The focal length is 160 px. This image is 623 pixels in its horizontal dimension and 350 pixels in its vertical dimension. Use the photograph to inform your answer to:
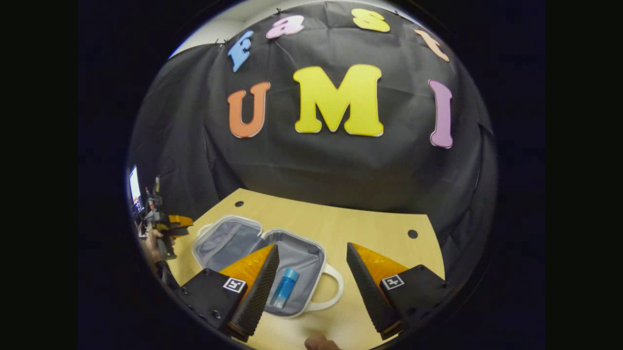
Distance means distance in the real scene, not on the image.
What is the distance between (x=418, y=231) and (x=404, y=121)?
1.737 feet

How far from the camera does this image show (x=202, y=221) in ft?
1.831

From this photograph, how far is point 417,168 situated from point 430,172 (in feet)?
0.246

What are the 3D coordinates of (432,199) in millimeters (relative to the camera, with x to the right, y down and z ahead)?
(571, 112, 568)

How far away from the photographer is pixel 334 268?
39.4 cm

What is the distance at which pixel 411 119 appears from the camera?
467mm

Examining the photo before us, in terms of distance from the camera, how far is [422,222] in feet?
1.889

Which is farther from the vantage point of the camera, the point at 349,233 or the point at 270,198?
the point at 270,198

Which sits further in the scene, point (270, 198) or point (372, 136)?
point (270, 198)

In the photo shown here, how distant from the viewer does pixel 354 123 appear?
54.5 centimetres

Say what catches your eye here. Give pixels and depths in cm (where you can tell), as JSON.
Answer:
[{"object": "wooden table", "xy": [370, 228], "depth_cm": 57.2}, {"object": "white suitcase", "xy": [317, 253], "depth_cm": 43.3}, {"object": "blue bottle", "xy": [285, 288]}]

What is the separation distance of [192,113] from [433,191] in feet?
4.863

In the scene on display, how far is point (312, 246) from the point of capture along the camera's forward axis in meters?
0.446

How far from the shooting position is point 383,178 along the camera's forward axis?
0.601m

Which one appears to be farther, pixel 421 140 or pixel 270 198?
pixel 270 198

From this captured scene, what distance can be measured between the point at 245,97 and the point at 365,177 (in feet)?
2.488

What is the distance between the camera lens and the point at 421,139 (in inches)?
18.95

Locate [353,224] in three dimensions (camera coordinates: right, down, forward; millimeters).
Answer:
(164, 218, 596)
